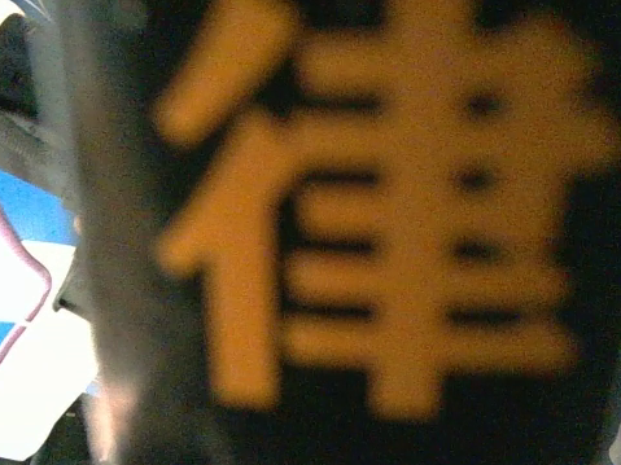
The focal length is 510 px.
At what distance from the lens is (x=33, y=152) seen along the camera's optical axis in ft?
0.784

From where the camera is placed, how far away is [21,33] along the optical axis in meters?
0.224

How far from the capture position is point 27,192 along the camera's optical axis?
615 mm

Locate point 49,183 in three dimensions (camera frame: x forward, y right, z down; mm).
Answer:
(257, -132, -25)

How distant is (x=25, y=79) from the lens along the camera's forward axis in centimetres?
22.2

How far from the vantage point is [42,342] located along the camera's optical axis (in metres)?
0.312

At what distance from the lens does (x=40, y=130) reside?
8.98 inches

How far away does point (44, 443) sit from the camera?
0.404 metres

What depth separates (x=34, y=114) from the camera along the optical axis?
22.5 centimetres

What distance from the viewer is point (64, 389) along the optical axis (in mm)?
343

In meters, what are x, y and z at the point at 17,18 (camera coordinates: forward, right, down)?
(0.226, -0.129, -0.094)
